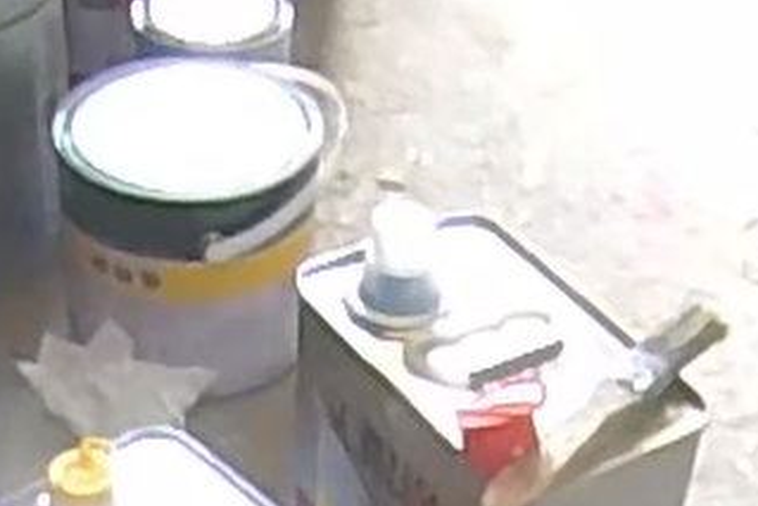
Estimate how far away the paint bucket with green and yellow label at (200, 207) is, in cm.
112.6
